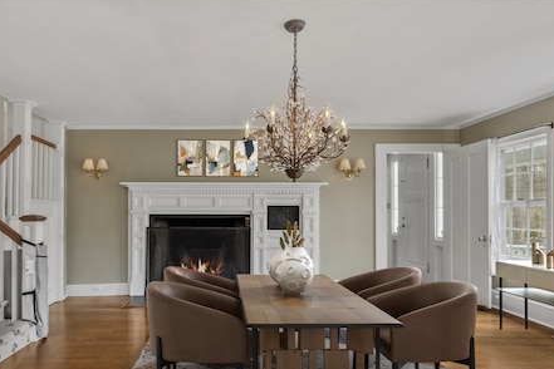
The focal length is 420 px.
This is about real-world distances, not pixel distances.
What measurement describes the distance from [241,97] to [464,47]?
85.8 inches

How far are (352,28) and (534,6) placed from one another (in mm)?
1087

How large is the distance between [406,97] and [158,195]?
3399 mm

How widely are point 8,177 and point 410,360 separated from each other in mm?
4283

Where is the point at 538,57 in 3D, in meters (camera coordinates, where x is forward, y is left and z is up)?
(3.73, -2.11, 1.03)

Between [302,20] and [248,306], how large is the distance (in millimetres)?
1876

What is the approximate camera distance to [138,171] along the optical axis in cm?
586

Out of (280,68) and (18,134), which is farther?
(18,134)

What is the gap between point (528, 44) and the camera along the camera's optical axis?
3453mm

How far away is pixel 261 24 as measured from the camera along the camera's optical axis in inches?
113

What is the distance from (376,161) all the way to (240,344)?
450 cm

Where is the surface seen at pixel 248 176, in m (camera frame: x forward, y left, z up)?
(6.08, 0.44, 0.11)

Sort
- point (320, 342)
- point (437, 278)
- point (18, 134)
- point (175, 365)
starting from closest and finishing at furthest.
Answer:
point (320, 342), point (175, 365), point (18, 134), point (437, 278)

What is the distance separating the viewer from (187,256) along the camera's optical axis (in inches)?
229

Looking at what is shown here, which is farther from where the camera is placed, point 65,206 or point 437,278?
point 437,278

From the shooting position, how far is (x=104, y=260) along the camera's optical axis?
5709 mm

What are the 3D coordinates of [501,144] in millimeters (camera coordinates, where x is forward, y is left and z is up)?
(5570, -2759, 478)

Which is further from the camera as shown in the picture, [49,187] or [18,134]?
[49,187]

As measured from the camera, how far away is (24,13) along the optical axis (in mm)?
2545

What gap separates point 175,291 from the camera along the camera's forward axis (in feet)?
8.95

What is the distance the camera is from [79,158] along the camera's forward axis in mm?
5748

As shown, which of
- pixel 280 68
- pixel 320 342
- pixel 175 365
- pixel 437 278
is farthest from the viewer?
pixel 437 278

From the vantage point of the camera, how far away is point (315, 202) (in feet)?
19.9
